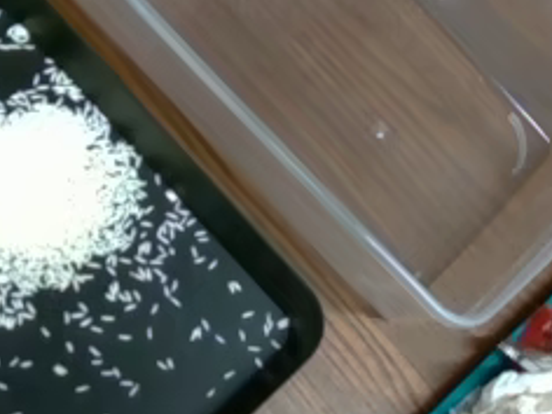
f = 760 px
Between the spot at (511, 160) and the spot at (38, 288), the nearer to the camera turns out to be the spot at (38, 288).
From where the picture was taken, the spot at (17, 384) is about 38.4 centimeters away.
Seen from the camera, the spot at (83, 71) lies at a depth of 42.8 centimeters.
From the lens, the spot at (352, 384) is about 42.0 centimeters away.
